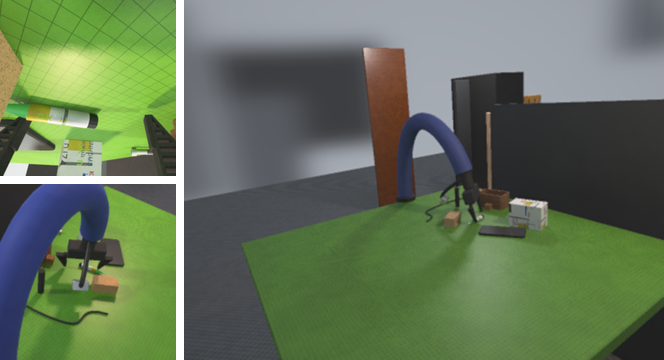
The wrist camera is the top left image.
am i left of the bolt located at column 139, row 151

yes

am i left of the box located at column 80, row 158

no

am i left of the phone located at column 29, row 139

no

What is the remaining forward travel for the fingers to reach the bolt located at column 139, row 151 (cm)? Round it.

About 5 cm.

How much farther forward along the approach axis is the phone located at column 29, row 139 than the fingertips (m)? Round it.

The phone located at column 29, row 139 is 0.02 m ahead.

